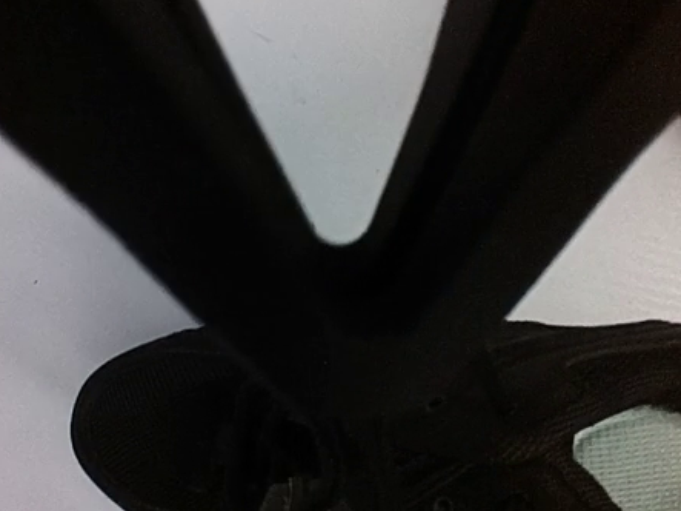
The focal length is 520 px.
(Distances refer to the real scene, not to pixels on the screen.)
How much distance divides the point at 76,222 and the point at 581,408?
29.7cm

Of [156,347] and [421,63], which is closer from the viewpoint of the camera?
[156,347]

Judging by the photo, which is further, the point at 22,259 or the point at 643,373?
the point at 22,259

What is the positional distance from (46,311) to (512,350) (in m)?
0.266

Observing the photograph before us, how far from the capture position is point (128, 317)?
255 mm

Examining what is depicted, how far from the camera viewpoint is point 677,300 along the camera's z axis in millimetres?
183

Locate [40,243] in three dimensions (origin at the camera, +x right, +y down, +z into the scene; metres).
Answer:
(-0.192, -0.006, 0.298)

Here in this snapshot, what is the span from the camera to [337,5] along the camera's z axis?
0.310 metres

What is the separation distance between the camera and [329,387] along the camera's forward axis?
48mm

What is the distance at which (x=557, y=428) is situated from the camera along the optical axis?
0.093 meters

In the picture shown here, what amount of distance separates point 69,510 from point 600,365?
24.6 centimetres

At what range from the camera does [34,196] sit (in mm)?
321

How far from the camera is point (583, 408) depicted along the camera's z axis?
95mm

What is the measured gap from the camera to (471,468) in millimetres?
97

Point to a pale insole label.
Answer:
(678, 477)

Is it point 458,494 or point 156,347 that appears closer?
point 458,494

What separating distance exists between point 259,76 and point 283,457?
0.782ft

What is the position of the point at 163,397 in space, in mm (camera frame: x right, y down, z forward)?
(-55, 45, 154)
